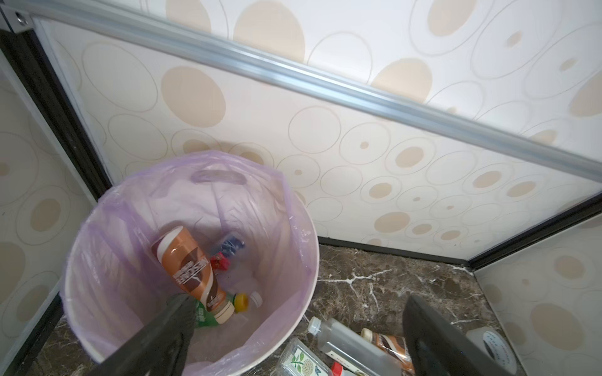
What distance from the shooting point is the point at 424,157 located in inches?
18.44

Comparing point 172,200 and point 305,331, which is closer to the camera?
point 172,200

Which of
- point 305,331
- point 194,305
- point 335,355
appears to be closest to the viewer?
point 194,305

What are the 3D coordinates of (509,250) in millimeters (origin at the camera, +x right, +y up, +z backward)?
(702, -196, -700)

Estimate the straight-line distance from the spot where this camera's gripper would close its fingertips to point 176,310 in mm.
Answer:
49

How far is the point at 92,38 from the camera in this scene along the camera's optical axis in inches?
11.96

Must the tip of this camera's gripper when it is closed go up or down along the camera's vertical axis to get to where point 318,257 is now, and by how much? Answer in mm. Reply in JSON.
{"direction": "down", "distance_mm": 34}

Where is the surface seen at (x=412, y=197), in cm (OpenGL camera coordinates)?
(30.8, -2.5, -56.8)

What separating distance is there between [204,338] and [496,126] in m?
0.690

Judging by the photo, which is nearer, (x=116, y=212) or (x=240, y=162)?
(x=116, y=212)

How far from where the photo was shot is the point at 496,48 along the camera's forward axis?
310mm

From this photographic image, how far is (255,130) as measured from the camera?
41.8 cm

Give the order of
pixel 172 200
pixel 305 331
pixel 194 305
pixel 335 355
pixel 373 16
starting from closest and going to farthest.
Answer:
pixel 194 305 → pixel 373 16 → pixel 172 200 → pixel 335 355 → pixel 305 331

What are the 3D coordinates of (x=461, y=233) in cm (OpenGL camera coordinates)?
(53.2, -14.0, -68.8)

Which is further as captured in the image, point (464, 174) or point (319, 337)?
point (464, 174)

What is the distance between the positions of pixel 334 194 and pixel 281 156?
0.597ft

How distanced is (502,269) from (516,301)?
0.306 ft

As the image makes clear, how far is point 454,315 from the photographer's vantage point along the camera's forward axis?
621mm

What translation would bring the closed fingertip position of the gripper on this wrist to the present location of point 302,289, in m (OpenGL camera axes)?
(0.006, -0.066, -0.165)

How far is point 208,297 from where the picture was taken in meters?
0.360

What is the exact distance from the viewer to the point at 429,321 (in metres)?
0.076

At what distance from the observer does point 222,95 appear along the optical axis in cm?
36.6

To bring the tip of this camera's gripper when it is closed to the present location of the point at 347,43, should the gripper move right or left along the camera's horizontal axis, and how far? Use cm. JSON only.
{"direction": "right", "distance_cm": 7.2}

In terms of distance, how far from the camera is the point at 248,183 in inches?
14.15

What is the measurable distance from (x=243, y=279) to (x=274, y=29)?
468mm

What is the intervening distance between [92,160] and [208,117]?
0.277m

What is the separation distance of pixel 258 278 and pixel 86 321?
0.343 metres
